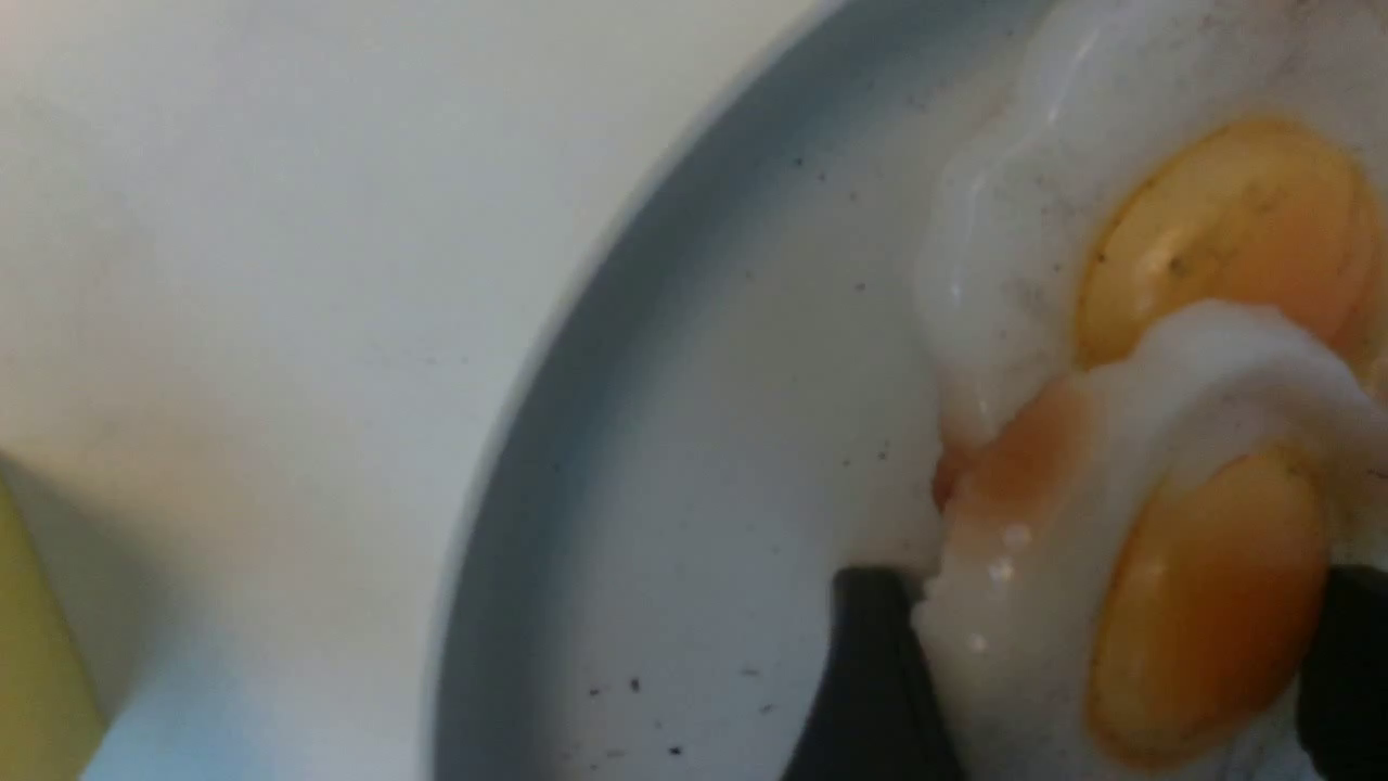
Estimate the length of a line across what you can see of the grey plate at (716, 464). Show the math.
Actual size ≈ 4.4 cm
Opposite edges: (552, 349), (934, 429)
Size in pixels = √((934 - 552)² + (429 - 349)²) = 390 px
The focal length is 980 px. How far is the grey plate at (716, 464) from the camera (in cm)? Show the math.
Distance = focal length × actual size / size in pixels = 980 × 4.4 / 390 = 11.1 cm
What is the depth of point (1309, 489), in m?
0.11
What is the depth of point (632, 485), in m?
0.11
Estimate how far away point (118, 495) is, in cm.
10.7
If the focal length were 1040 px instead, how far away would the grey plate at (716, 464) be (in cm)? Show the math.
Distance = focal length × actual size / size in pixels = 1040 × 4.4 / 390 = 11.7 cm
